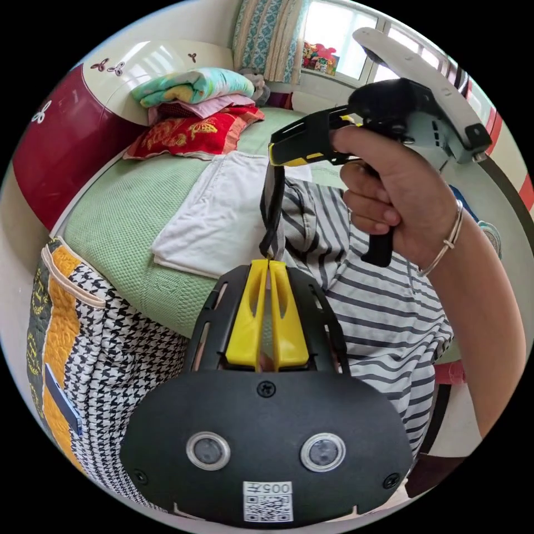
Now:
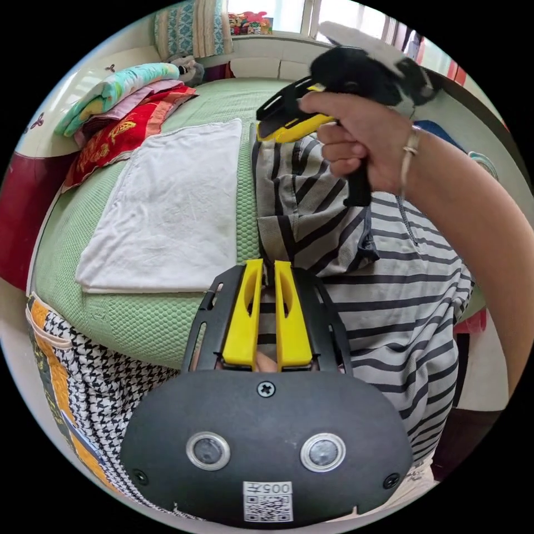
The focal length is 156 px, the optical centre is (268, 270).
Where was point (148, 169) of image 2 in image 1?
[236, 183]
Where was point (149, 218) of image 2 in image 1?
[240, 225]
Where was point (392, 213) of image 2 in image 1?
[401, 268]
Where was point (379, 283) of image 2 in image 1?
[384, 312]
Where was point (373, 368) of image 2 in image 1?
[377, 366]
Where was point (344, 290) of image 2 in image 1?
[365, 311]
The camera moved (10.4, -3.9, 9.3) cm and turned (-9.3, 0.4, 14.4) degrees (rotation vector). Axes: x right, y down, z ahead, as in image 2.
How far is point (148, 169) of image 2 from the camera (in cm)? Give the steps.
Same point in image 1: (236, 183)
Lens distortion: too large to triangulate
Depth ≈ 22.4 cm
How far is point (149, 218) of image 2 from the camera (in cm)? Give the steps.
Same point in image 1: (240, 225)
Lens distortion: too large to triangulate
Depth ≈ 19.9 cm
